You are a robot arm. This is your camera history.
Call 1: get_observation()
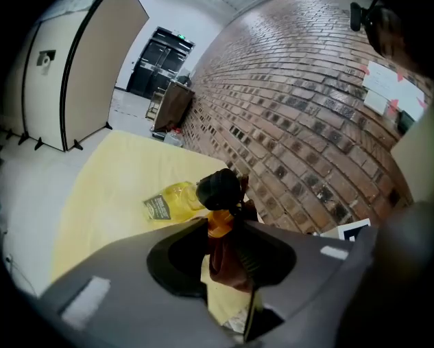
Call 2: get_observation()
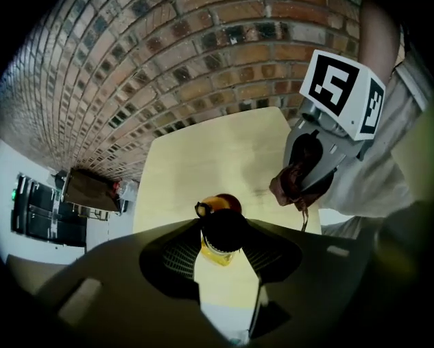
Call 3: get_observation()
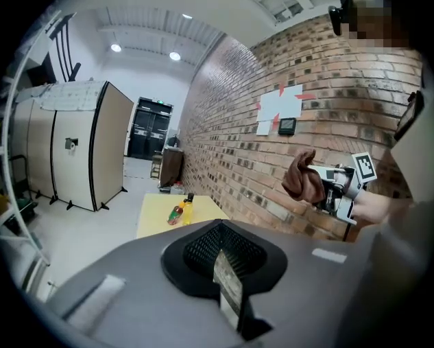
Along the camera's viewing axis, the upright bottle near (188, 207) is 0.557 m out.
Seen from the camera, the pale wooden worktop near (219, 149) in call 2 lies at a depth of 0.326 m.
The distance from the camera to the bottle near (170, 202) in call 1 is 0.117 m.
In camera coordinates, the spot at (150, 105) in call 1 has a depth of 2.157 m.
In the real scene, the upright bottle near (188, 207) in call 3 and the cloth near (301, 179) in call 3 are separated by 0.535 m, point to point.
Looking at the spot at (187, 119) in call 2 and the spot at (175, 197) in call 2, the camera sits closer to the spot at (175, 197) in call 2.
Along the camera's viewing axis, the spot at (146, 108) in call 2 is 0.323 m out.
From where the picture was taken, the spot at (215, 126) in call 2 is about 0.373 m away.
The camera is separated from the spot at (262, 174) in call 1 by 0.457 m.
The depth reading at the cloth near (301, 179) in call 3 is 0.194 m.
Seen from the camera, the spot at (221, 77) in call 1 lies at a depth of 0.989 m.
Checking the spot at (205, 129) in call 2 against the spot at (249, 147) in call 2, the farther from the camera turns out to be the spot at (205, 129) in call 2.
